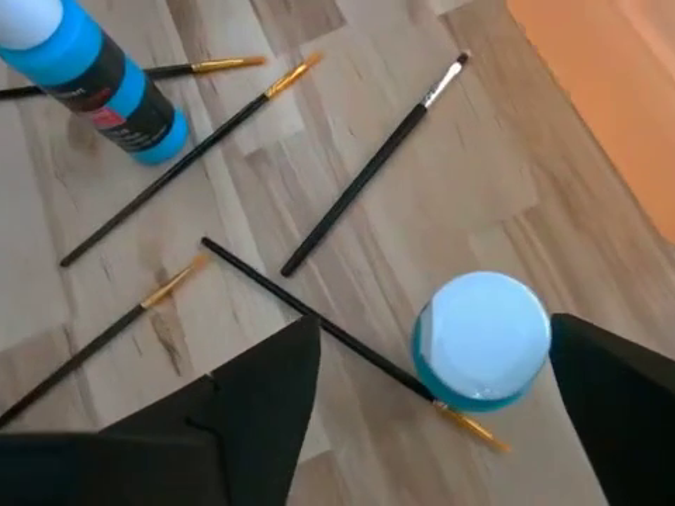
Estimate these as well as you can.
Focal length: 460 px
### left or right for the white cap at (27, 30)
left

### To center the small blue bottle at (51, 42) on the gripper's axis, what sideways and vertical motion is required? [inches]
5.3 in to the left, then 2.7 in up

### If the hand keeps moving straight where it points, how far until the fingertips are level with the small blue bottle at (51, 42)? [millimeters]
79 mm

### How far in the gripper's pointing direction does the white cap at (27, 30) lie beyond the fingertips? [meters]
0.073 m

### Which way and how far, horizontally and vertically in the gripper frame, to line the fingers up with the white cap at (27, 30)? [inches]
5.4 in to the left, then 2.8 in up

